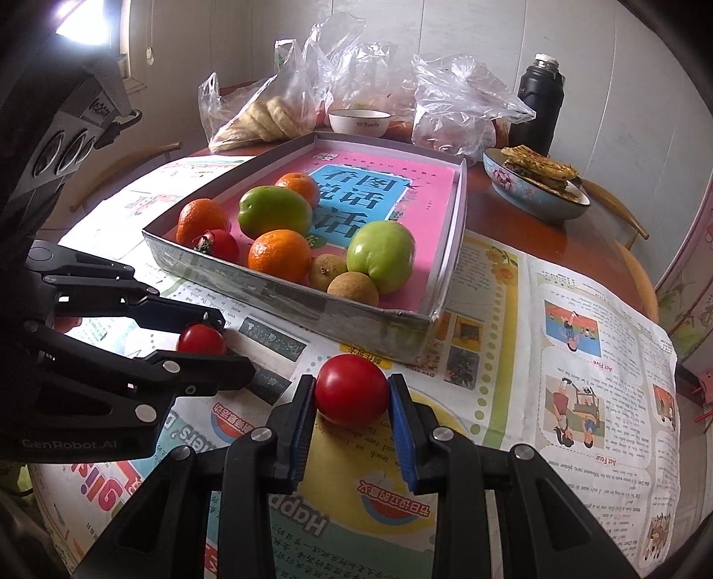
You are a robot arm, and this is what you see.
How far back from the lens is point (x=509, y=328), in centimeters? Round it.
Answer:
about 17 cm
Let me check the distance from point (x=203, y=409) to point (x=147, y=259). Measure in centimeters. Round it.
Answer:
about 17 cm
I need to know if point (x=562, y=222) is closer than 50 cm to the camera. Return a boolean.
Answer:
true
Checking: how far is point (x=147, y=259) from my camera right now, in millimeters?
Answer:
about 201 mm
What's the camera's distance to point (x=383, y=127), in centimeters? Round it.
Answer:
about 40 cm
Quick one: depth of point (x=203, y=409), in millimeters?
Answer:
about 121 mm
